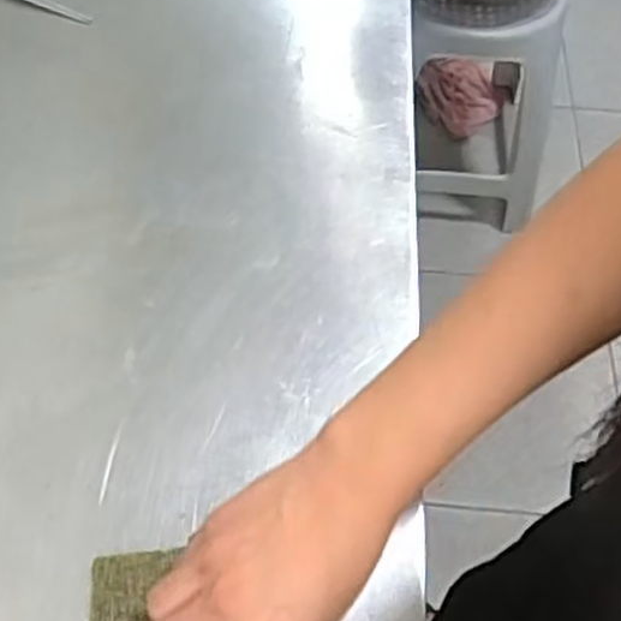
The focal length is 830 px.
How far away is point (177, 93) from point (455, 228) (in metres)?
0.955

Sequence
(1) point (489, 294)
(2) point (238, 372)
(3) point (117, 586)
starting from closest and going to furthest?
(1) point (489, 294)
(3) point (117, 586)
(2) point (238, 372)

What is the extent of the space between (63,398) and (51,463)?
1.47 inches

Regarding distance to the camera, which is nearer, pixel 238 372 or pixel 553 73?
pixel 238 372

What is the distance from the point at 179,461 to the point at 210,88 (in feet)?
0.937

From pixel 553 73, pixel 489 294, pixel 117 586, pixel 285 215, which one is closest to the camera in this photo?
pixel 489 294

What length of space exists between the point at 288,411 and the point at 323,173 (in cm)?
17.5

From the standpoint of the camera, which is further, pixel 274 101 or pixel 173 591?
pixel 274 101

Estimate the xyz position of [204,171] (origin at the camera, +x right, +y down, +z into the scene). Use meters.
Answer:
(-0.076, -0.100, 0.580)

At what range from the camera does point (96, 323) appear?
511 mm

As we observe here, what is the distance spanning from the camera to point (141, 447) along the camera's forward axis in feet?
1.578

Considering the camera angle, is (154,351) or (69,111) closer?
(154,351)

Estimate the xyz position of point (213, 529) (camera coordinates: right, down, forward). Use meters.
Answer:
(-0.046, 0.099, 0.394)

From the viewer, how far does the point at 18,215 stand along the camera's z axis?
21.62 inches

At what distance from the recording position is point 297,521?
1.243 ft

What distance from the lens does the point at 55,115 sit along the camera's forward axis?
1.939 ft

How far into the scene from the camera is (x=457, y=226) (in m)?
1.490

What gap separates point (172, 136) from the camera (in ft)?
1.932

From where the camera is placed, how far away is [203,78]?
0.613m

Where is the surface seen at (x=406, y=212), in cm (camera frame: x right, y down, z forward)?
(6.4, -6.7, 55.8)

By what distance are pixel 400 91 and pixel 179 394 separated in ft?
0.922

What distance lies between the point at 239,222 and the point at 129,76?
15.5 centimetres

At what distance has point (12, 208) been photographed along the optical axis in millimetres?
553
